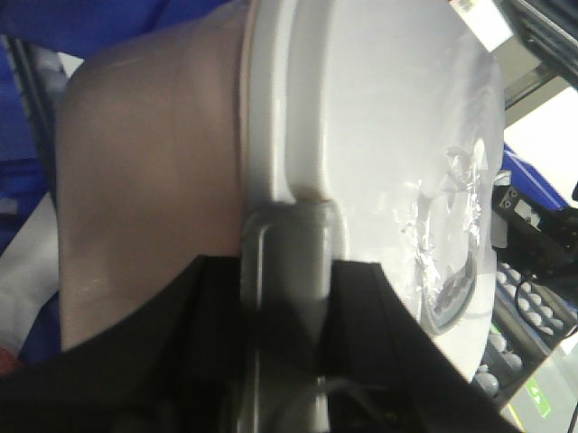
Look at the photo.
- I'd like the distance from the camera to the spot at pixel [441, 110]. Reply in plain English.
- It's about 168 mm away.
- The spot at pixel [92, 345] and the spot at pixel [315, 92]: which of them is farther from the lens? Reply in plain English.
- My answer is the spot at pixel [315, 92].
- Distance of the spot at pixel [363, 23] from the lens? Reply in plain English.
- Maybe 121 mm.
